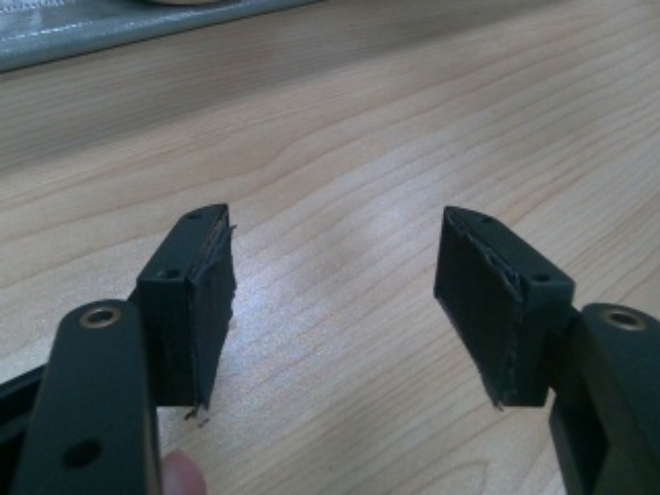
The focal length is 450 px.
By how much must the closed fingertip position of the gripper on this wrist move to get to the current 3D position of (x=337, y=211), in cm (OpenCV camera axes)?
(0.3, -0.9, 5.8)

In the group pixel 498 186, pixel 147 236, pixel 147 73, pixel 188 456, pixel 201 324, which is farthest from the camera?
pixel 498 186

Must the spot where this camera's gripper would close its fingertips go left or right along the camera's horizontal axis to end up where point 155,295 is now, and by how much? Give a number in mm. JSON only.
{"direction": "left", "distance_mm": 29}

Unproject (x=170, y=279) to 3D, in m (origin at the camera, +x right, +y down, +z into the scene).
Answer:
(-0.027, 0.005, 0.075)

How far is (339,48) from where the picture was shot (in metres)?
0.21

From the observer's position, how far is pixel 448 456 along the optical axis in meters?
0.13

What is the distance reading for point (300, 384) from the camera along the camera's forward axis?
13.2cm

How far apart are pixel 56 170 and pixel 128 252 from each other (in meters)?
0.04

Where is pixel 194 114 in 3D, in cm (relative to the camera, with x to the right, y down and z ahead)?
(-5.2, -5.1, 16.9)

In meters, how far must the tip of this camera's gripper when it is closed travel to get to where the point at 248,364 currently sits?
0.05

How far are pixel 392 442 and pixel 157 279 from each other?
91 mm

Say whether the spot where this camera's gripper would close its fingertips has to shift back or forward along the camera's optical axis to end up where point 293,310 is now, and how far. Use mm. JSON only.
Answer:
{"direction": "forward", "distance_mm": 35}

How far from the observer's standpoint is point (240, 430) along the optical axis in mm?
122

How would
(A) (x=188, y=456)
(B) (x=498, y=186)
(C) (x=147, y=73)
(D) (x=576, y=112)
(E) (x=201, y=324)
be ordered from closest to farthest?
1. (E) (x=201, y=324)
2. (A) (x=188, y=456)
3. (C) (x=147, y=73)
4. (B) (x=498, y=186)
5. (D) (x=576, y=112)

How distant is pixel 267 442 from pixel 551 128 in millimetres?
198

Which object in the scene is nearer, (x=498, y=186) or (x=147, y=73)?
(x=147, y=73)

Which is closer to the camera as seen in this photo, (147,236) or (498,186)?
(147,236)

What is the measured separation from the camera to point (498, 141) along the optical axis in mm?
210

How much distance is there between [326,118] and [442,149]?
0.171ft

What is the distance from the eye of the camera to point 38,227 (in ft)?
0.43

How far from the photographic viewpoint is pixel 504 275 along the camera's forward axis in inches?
3.30

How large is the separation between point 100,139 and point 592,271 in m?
0.20

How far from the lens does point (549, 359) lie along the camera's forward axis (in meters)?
0.08

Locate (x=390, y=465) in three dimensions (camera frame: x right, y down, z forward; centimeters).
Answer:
(1.7, 6.2, 12.8)

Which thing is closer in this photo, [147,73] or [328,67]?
[147,73]

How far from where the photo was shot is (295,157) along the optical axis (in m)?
0.17

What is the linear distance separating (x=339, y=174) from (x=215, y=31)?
8.8 cm
